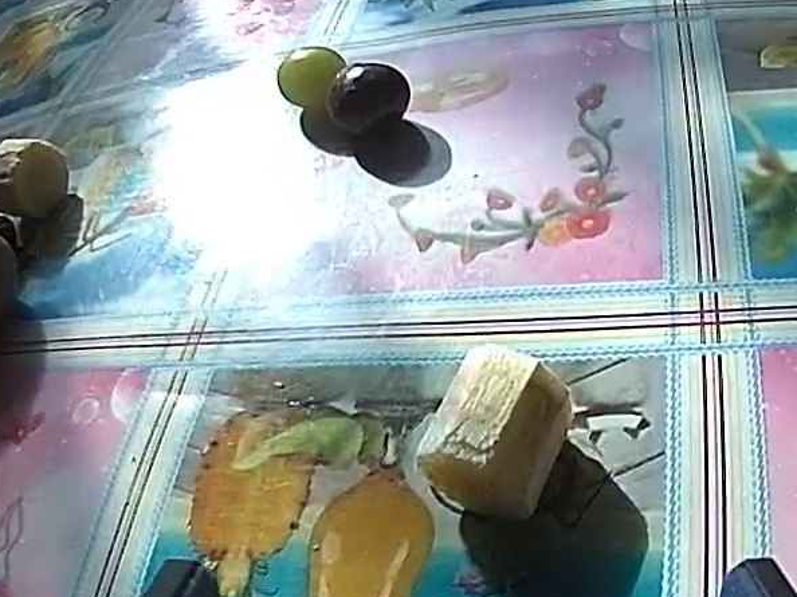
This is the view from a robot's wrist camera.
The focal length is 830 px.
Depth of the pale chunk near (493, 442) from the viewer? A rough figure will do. About 16 cm.
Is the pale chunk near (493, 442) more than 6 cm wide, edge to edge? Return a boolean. False
